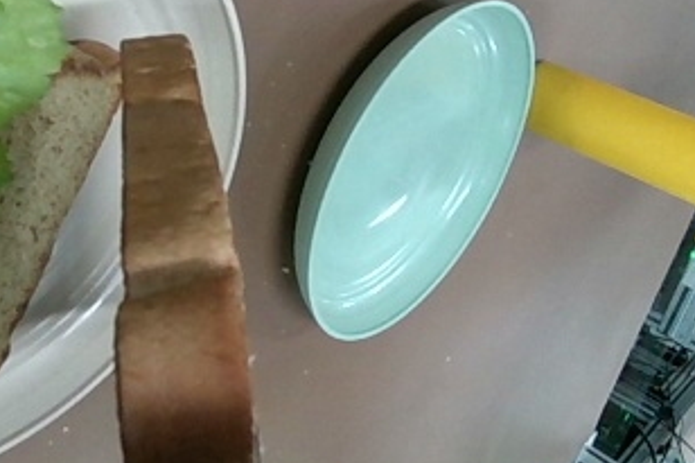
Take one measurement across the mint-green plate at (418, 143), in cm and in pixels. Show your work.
Actual span: about 19.7 cm
Edges: (327, 330), (492, 1)
Apparent span = sqrt((492 - 327)^2 + (330 - 1)^2) = 368 px
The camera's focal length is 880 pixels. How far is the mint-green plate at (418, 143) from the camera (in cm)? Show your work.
Distance = focal length * actual span / apparent span = 880 * 19.7 / 368 = 47.1 cm
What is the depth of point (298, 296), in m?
0.485
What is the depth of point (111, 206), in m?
0.328
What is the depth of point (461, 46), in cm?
47.9
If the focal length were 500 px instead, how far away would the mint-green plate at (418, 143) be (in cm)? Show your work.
Distance = focal length * actual span / apparent span = 500 * 19.7 / 368 = 26.8 cm
